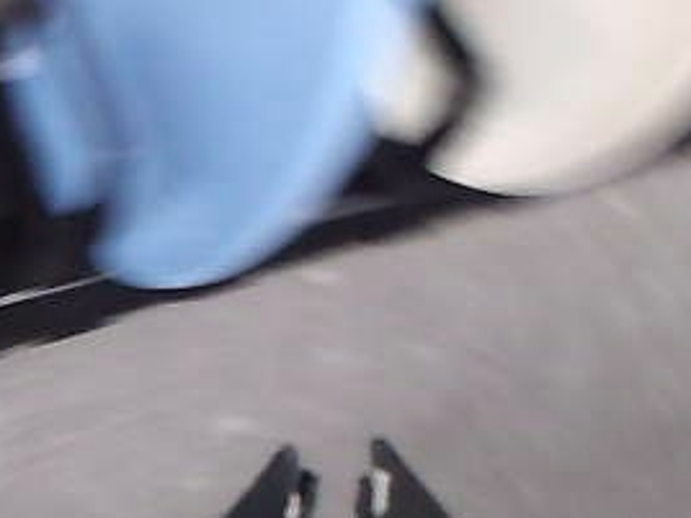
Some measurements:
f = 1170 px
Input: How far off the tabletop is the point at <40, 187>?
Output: 2.3 centimetres
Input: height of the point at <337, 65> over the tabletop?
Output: 12.2 centimetres
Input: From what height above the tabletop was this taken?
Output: 34.3 centimetres
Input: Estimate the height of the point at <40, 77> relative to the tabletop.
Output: 2.7 centimetres
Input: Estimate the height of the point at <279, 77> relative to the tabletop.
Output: 9.5 centimetres
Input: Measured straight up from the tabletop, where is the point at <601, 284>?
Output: 0.0 centimetres
